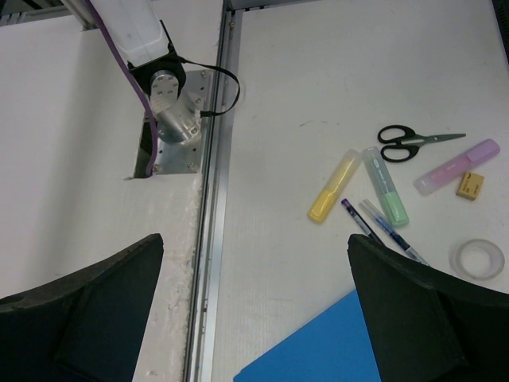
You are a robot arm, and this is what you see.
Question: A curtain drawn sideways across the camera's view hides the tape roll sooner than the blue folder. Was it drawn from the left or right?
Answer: Right

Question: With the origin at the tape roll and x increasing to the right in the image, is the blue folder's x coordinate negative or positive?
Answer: Negative

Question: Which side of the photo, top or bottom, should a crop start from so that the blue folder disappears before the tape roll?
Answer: Bottom

